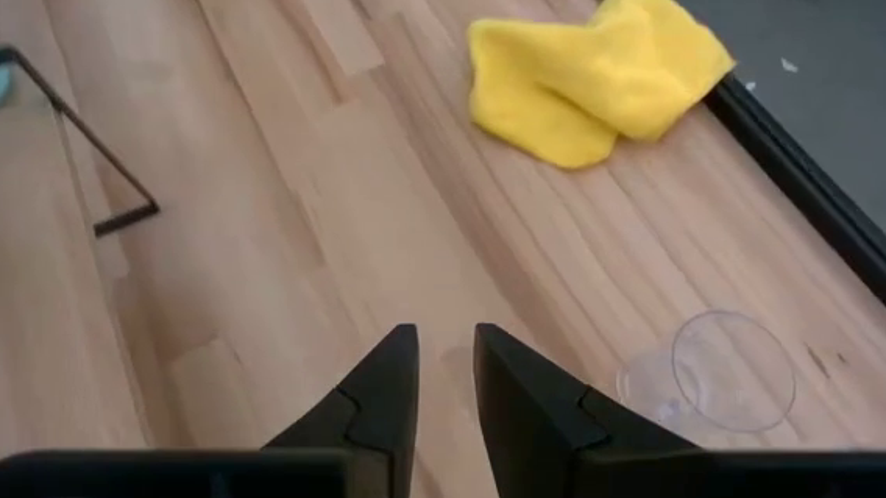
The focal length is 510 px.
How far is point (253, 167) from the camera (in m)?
0.434
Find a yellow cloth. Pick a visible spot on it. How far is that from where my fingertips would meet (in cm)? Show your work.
Where the fingertips would meet: pixel (454, 343), depth ≈ 10.9 cm
Yellow cloth: pixel (596, 75), depth ≈ 42.4 cm
Ahead = object depth − fingertip depth = 42.4 − 10.9 = 31.5 cm
Right of the fingertips ≈ 15.1 cm
Down from the fingertips ≈ -17.1 cm
Distance = √(ahead² + right² + down²) = √(31.5² + 15.1² + (-17.1)²) = 38.9 cm
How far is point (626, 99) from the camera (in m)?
0.431
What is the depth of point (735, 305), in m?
0.401
